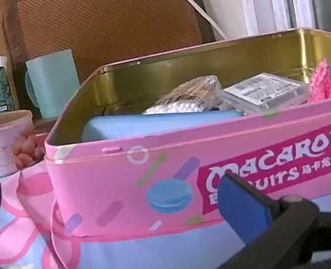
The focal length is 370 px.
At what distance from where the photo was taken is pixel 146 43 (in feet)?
2.111

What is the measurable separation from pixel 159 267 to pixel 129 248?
29 mm

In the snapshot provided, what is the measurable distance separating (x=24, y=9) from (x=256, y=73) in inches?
15.40

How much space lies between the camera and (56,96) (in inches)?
22.18

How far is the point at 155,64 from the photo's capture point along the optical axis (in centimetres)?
50.1

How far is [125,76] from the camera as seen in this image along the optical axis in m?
0.503

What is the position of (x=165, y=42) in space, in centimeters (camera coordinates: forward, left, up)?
(65.3, -0.1, 16.3)

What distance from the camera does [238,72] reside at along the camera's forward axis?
514mm

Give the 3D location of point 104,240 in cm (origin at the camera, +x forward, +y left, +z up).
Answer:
(23.7, 3.8, -7.0)

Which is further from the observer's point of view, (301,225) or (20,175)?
(20,175)

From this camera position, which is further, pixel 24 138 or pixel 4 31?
pixel 4 31

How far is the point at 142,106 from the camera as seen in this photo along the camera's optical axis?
50.7 cm

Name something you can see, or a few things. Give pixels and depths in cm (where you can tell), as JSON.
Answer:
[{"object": "labelled packet", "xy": [263, 89], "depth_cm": 31.3}, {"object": "pink tin", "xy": [243, 148], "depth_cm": 22.2}, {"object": "clear packet", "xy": [190, 93]}]

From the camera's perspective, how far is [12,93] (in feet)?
1.907

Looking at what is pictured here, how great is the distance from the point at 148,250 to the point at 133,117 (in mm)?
113

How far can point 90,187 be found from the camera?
0.228 metres

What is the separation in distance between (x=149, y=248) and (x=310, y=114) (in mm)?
127
